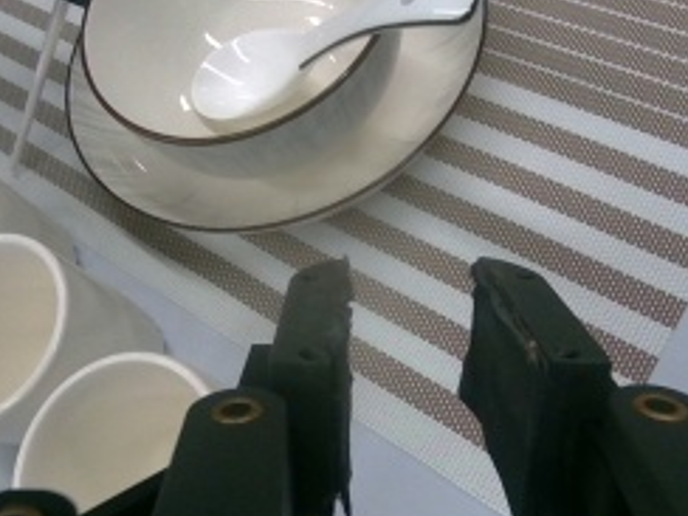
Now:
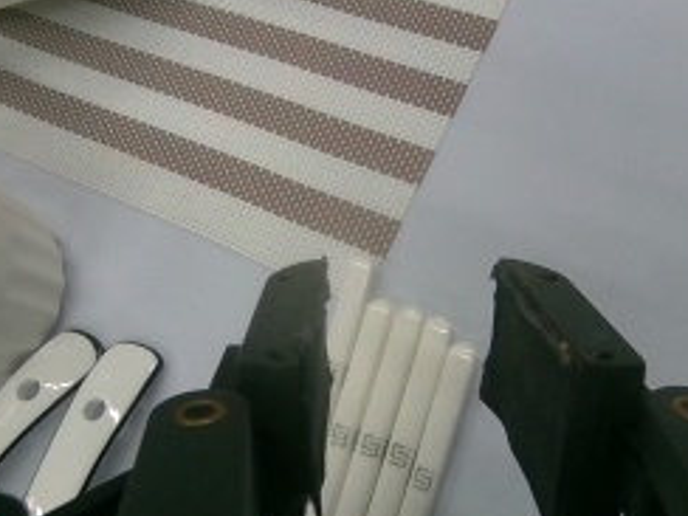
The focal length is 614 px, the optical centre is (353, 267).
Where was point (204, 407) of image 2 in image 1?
on the gripper
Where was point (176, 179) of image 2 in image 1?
[393, 400]
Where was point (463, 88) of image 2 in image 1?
[657, 361]
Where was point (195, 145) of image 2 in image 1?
[412, 371]
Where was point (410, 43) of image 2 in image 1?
[608, 309]
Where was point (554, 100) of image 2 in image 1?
out of view
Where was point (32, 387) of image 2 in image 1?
out of view
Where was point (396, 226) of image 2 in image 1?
hidden
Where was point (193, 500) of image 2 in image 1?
on the gripper
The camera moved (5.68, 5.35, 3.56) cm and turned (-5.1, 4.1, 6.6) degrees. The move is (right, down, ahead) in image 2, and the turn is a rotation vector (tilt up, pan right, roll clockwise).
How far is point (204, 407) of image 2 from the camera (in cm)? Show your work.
Same point in image 1: it moves with the camera, so can't triangulate
Estimated depth: about 7.2 cm
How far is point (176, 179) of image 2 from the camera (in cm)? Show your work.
Same point in image 1: (393, 400)
Lens distortion: small
Corrected for the turn = (393, 400) rotated by (5.1, -4.1, -6.6) degrees = (360, 341)
Shift in x = 360 - 176 = 184 px
Pixels from centre = 360 - 353 = 7 px
Depth = (focal length * move right - pixels from centre * move ahead) / shift = (614 * 5.68 - 7 * 3.56) / 184 = (3487.52 - 24.92) / 184 = 3462.6 / 184 = 18.8 cm
